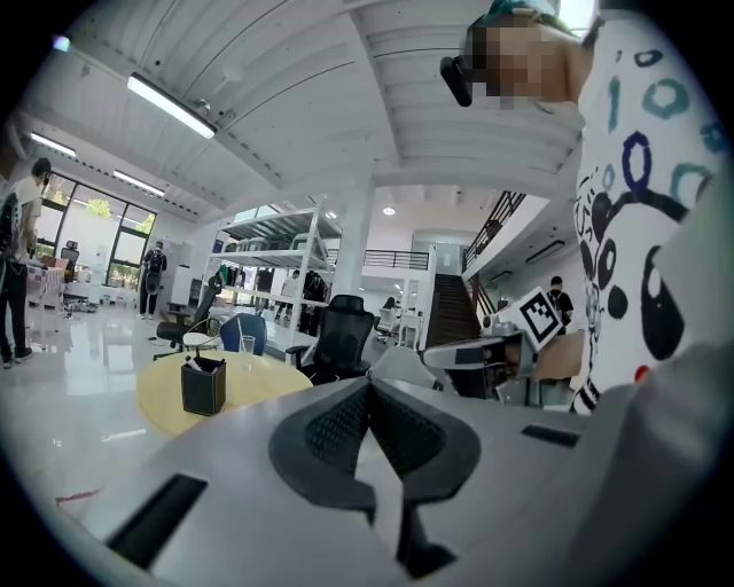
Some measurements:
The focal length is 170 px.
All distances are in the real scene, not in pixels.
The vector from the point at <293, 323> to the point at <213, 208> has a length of 4.43 m.
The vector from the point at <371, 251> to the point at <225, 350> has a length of 7.43 m.
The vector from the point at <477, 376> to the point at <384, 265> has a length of 7.93 m.
